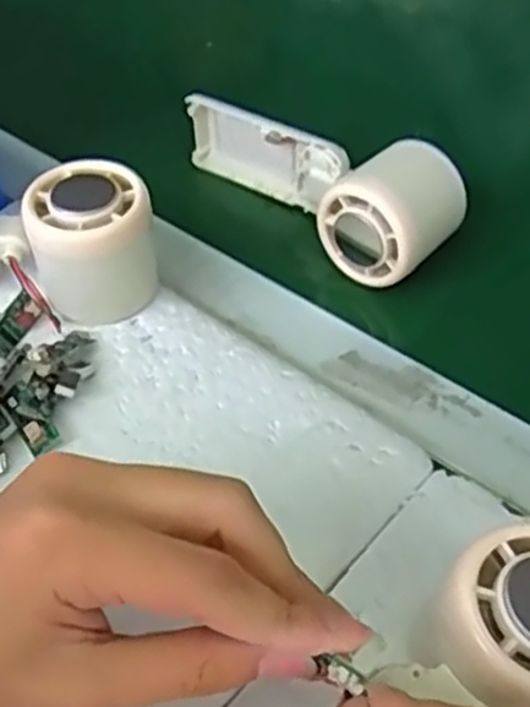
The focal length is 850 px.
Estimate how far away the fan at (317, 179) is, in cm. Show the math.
Edge pixels: (191, 158), (466, 214)
Real size ≈ 14.8 cm
Apparent size = √((466 - 191)² + (214 - 158)²) = 281 px
Distance = focal length · real size / apparent size = 850 · 14.8 / 281 = 44.8 cm
